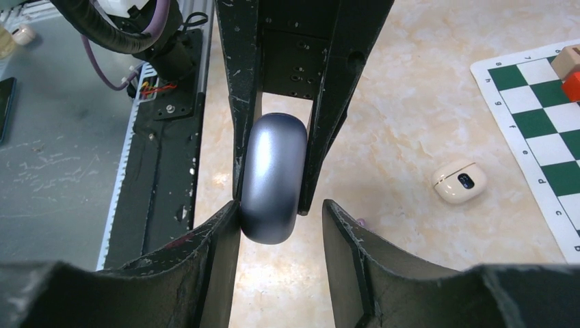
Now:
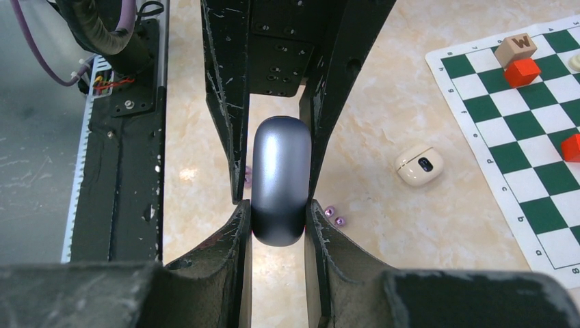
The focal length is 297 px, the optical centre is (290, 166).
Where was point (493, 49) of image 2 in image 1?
[550, 59]
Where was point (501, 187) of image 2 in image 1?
[555, 211]
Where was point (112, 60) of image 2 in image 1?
[157, 67]
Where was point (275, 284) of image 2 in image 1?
[299, 295]
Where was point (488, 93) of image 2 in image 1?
[542, 107]
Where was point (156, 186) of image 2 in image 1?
[189, 188]
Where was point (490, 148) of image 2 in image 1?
[543, 167]
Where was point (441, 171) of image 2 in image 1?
[484, 189]
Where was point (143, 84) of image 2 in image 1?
[184, 90]
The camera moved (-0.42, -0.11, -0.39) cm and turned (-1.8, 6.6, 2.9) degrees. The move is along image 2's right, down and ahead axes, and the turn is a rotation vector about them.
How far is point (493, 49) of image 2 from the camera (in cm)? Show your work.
Match in image 1: (550, 59)
Lens distortion: small
Corrected for the turn = (550, 59) rotated by (1.8, -6.6, -2.9) degrees = (492, 47)
Disparity in y = 47 - 49 = -2 px, too small to triangulate
Estimated depth: about 42.3 cm
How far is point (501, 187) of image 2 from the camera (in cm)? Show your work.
Match in image 1: (555, 211)
Lens distortion: small
Corrected for the turn = (555, 211) rotated by (1.8, -6.6, -2.9) degrees = (500, 187)
Disparity in x = 500 - 501 = -1 px, too small to triangulate
Estimated depth: about 34.8 cm
